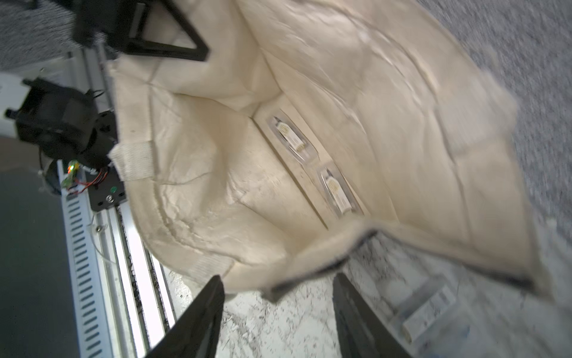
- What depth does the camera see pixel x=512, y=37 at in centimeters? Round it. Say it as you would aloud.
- Thirty-eight centimetres
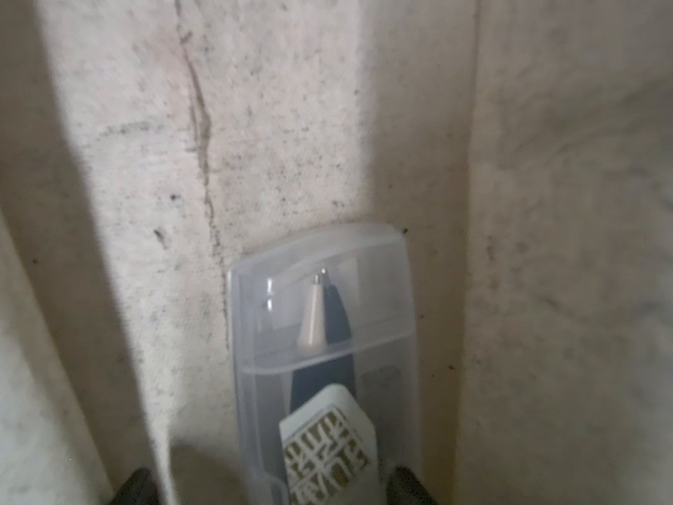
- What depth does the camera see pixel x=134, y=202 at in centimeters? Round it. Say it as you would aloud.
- Eight centimetres
